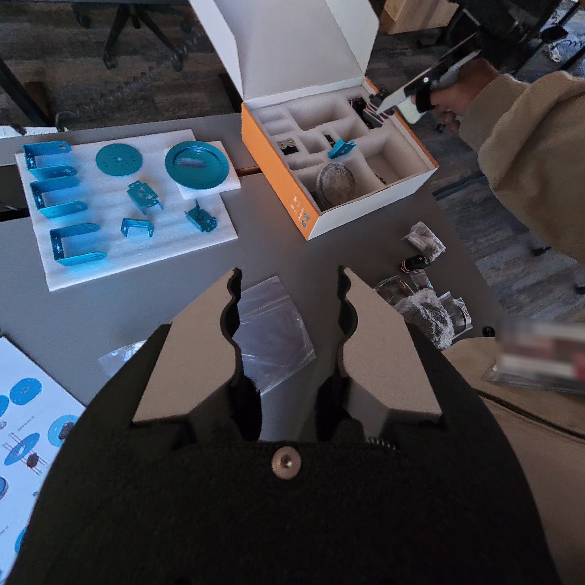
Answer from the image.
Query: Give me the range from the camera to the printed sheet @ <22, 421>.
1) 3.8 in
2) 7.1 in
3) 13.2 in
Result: 3)
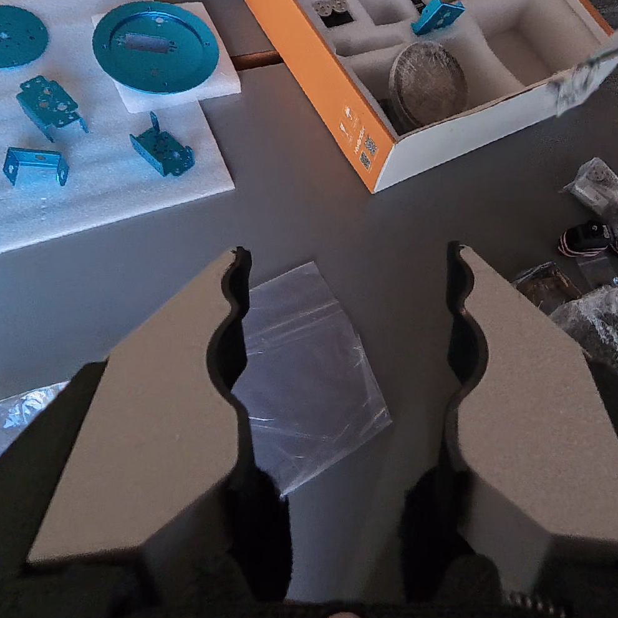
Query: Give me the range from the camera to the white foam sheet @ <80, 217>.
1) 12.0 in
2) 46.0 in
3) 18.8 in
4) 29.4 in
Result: 3)
